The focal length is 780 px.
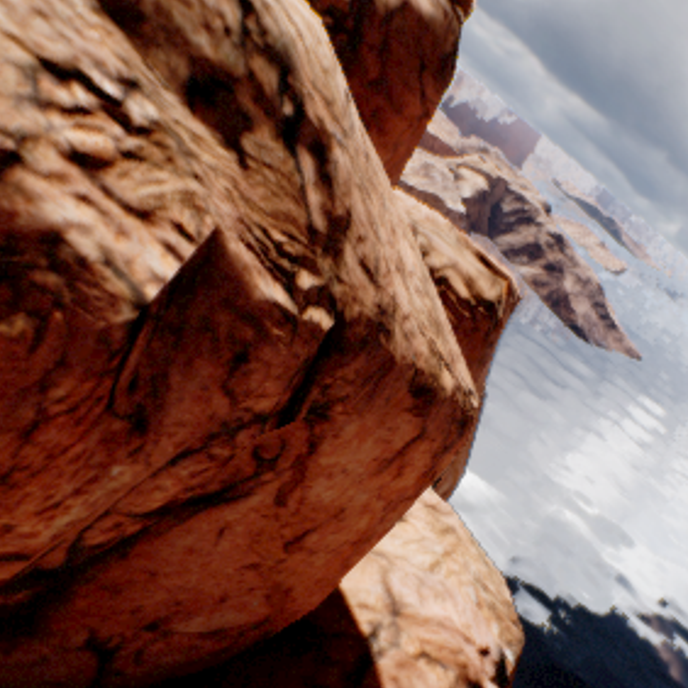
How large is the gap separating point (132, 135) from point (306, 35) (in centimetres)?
500

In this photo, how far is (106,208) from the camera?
790 cm

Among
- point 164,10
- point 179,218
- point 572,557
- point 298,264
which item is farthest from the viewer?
point 572,557

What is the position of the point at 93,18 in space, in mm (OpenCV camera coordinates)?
(-2571, -3362, 9081)

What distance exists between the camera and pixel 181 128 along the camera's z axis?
9615 mm

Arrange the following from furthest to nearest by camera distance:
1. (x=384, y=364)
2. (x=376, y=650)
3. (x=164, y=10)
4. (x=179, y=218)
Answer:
(x=376, y=650) > (x=384, y=364) > (x=164, y=10) > (x=179, y=218)

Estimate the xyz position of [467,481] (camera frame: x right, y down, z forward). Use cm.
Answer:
(1064, 1189, 6445)

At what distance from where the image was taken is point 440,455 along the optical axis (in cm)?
1722

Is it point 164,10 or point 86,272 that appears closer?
point 86,272

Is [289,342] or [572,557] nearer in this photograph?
[289,342]

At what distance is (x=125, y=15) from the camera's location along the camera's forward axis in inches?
374

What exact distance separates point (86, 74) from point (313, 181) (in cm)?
386

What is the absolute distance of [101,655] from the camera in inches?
554

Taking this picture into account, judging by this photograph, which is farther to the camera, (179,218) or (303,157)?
(303,157)

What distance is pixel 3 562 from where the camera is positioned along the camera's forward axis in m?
8.44

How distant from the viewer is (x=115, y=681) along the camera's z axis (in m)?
14.9

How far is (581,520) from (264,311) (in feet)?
226

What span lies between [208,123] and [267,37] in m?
1.85

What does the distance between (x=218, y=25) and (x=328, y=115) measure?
2595 mm

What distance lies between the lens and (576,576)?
6247 cm

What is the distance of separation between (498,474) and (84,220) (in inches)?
2568

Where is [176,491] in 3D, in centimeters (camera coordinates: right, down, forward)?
(-218, 203, 1055)

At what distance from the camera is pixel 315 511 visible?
1467cm
